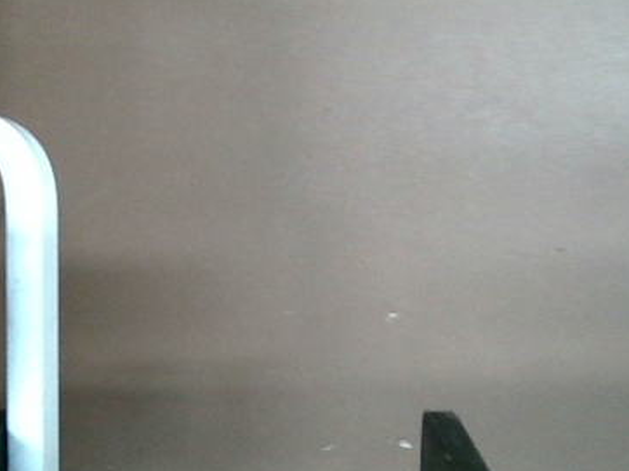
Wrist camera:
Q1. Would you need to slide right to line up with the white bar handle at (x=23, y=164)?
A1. Nope.

